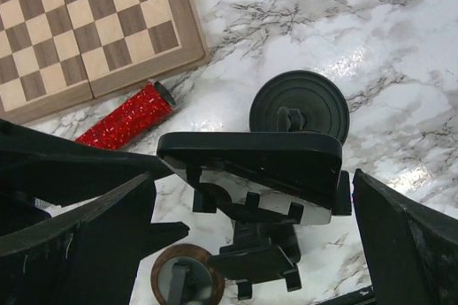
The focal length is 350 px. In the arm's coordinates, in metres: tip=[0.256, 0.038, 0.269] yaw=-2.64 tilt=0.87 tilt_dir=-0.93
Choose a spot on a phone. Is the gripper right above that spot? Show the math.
Phone: pixel (247, 155)
Spot straight below the gripper: (252, 183)
Error right in the picture ≈ 0.003 m
Error up in the picture ≈ 0.013 m
Picture right, in the arm's axes = (cos(yaw), sin(yaw)) = (cos(-2.64), sin(-2.64)) = (-0.877, -0.481)
Picture up, in the arm's axes = (-sin(yaw), cos(yaw)) = (0.481, -0.877)
Move = error right × picture right + error up × picture up = 0.003 × (-0.877, -0.481) + 0.013 × (0.481, -0.877) = (0.004, -0.013) m
Goal = tip + move = (0.256, 0.038) + (0.004, -0.013) = (0.260, 0.025) m
Distance to move = √(0.004² + (-0.013)²) = 0.014 m
Lined up (within 0.02 m)? 0.014 < 0.02, so yes
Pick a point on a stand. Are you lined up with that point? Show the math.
Stand: pixel (300, 104)
Spot straight below the gripper: (252, 183)
Error right in the picture ≈ 0.002 m
Error up in the picture ≈ 0.052 m
Picture right, in the arm's axes = (cos(yaw), sin(yaw)) = (cos(-2.64), sin(-2.64)) = (-0.877, -0.481)
Picture up, in the arm's axes = (-sin(yaw), cos(yaw)) = (0.481, -0.877)
Move = error right × picture right + error up × picture up = 0.002 × (-0.877, -0.481) + 0.052 × (0.481, -0.877) = (0.023, -0.047) m
Goal = tip + move = (0.256, 0.038) + (0.023, -0.047) = (0.279, -0.009) m
Distance to move = √(0.023² + (-0.047)²) = 0.052 m
Lined up (within 0.02 m)? 0.052 ≥ 0.02, so no
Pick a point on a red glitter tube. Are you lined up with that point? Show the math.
Red glitter tube: pixel (127, 116)
Spot straight below the gripper: (252, 183)
Error right in the picture ≈ -0.189 m
Error up in the picture ≈ 0.043 m
Picture right, in the arm's axes = (cos(yaw), sin(yaw)) = (cos(-2.64), sin(-2.64)) = (-0.877, -0.481)
Picture up, in the arm's axes = (-sin(yaw), cos(yaw)) = (0.481, -0.877)
Move = error right × picture right + error up × picture up = -0.189 × (-0.877, -0.481) + 0.043 × (0.481, -0.877) = (0.186, 0.053) m
Goal = tip + move = (0.256, 0.038) + (0.186, 0.053) = (0.442, 0.091) m
Distance to move = √(0.186² + 0.053²) = 0.193 m
Lined up (within 0.02 m)? 0.193 ≥ 0.02, so no
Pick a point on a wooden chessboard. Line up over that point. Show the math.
Wooden chessboard: pixel (79, 3)
Spot straight below the gripper: (252, 183)
Error right in the picture ≈ -0.254 m
Error up in the picture ≈ 0.178 m
Picture right, in the arm's axes = (cos(yaw), sin(yaw)) = (cos(-2.64), sin(-2.64)) = (-0.877, -0.481)
Picture up, in the arm's axes = (-sin(yaw), cos(yaw)) = (0.481, -0.877)
Move = error right × picture right + error up × picture up = -0.254 × (-0.877, -0.481) + 0.178 × (0.481, -0.877) = (0.308, -0.034) m
Goal = tip + move = (0.256, 0.038) + (0.308, -0.034) = (0.564, 0.004) m
Distance to move = √(0.308² + (-0.034)²) = 0.310 m
Lined up to begin with (within 0.02 m)? 0.310 ≥ 0.02, so no
